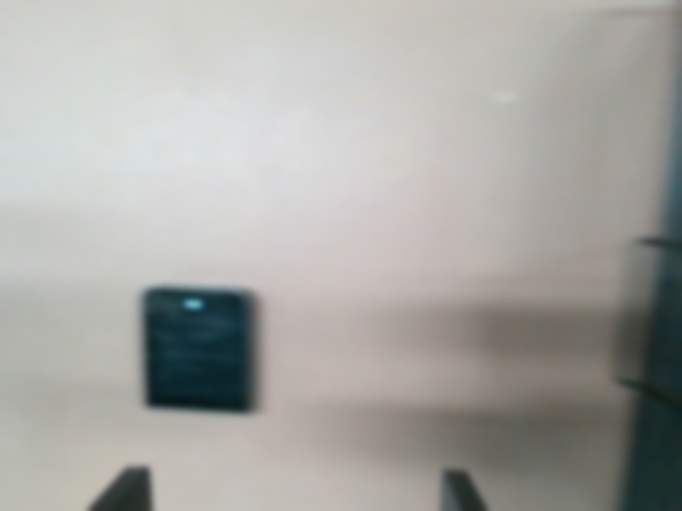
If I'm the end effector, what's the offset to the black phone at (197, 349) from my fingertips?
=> left 7.8 cm, up 0.9 cm, forward 17.0 cm
